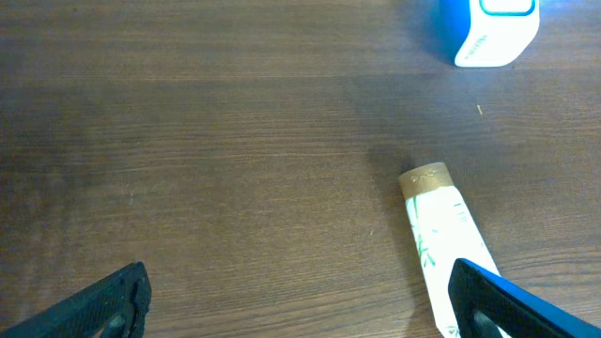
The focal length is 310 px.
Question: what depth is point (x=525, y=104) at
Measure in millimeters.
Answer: 392

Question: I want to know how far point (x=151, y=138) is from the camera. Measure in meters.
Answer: 0.327

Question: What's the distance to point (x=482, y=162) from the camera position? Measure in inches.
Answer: 14.0

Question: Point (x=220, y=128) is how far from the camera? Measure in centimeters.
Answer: 33.9

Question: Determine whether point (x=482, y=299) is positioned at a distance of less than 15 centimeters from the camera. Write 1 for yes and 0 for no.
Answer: 1

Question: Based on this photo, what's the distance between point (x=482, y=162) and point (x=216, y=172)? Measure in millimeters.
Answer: 303

